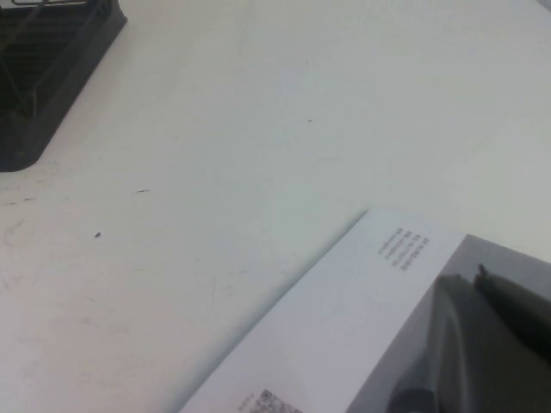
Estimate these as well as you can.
The spot at pixel column 34, row 153 has a depth from the camera of 399 mm.
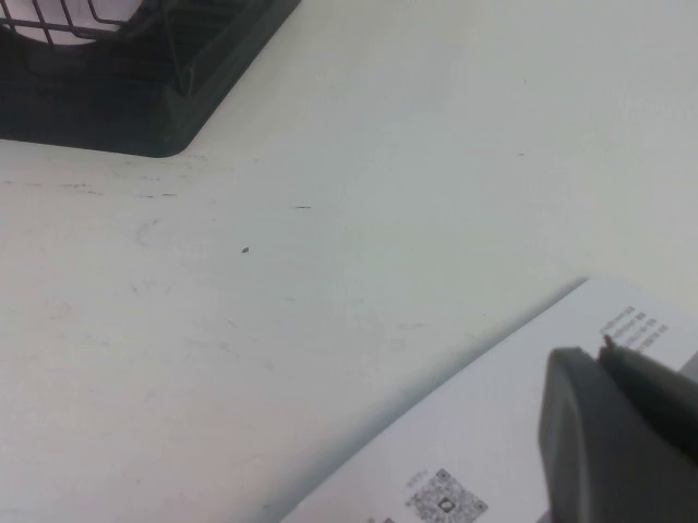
The spot at pixel column 410, row 182 has a depth from the camera of 387 mm.
